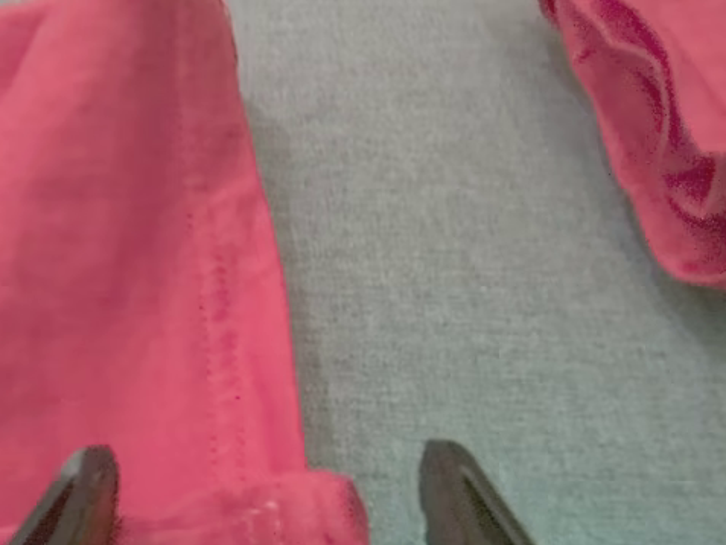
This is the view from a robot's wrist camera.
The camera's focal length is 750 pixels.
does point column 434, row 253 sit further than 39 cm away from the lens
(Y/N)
N
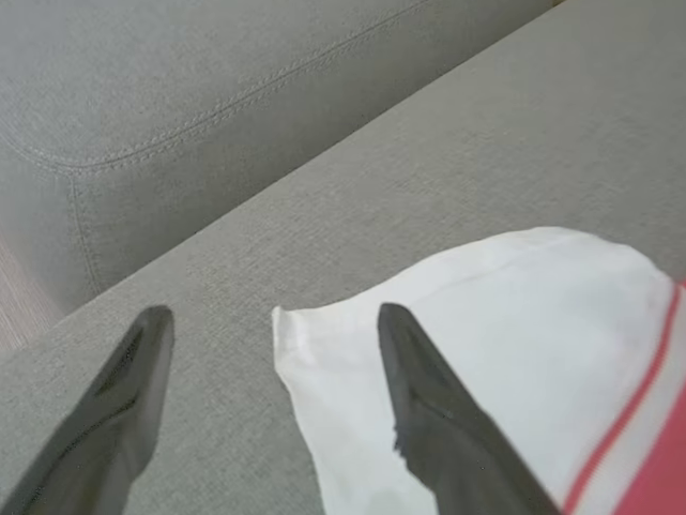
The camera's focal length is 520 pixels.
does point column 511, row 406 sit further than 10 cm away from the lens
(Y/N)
Y
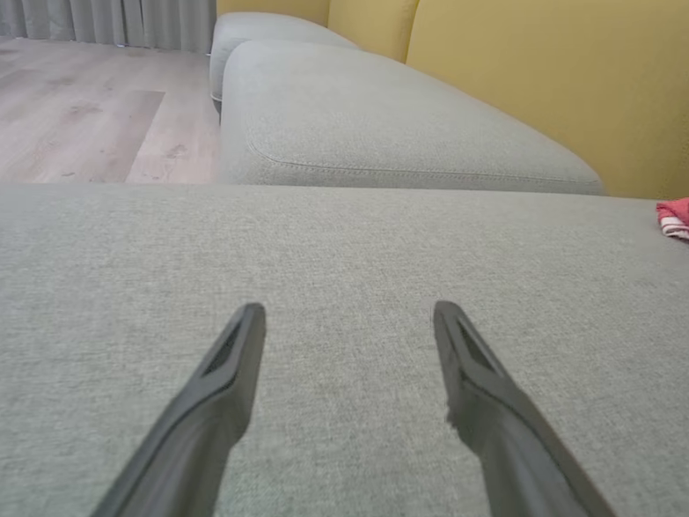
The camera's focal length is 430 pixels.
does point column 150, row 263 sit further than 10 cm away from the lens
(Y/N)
Y
